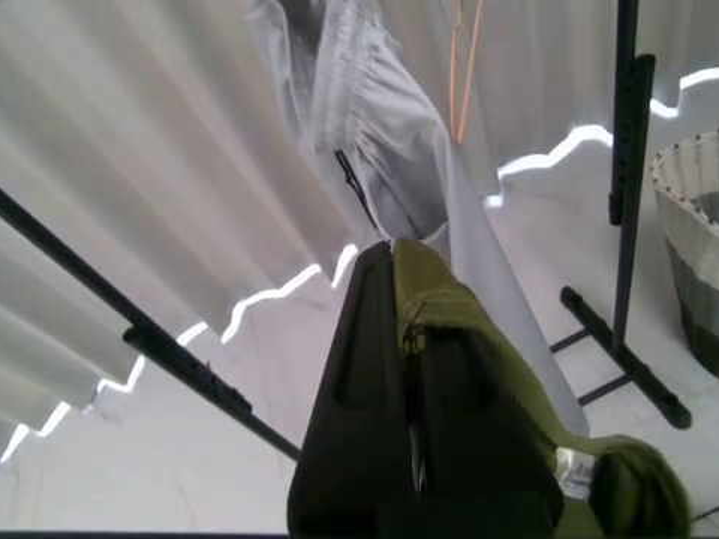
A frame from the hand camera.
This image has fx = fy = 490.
Along the viewing direction, how far away is point (634,288)?
A: 1.8 m
B: 1.2 m

B

How much distance separates the camera from point (554,29)?
A: 0.8 m
B: 0.5 m
C: 1.3 m

C

Is the camera closer to point (96,259) than to point (80,66)?
A: Yes
B: No

B

Please determine how far apart point (96,259) and point (80,66) are.
A: 0.2 m
B: 0.1 m
C: 0.3 m
D: 0.5 m

D

Next: depth of point (313,289) minus depth of point (141,68).
A: 0.5 m
B: 1.0 m

A

depth of point (586,376)
A: 1.1 m
B: 5.3 m
C: 2.4 m

A

